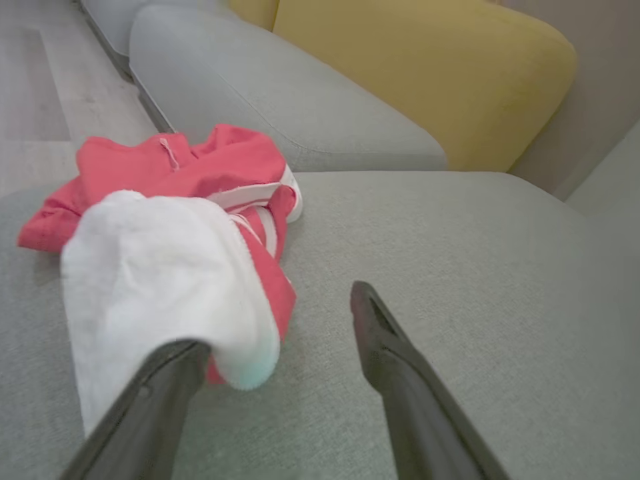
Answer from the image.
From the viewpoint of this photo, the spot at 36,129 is 942 millimetres away.
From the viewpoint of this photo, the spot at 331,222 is 368 millimetres away.
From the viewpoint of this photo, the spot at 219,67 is 795 millimetres away.
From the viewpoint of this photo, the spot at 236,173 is 248 millimetres away.
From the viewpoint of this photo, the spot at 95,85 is 1309 millimetres away.
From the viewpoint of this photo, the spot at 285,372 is 214 millimetres away.
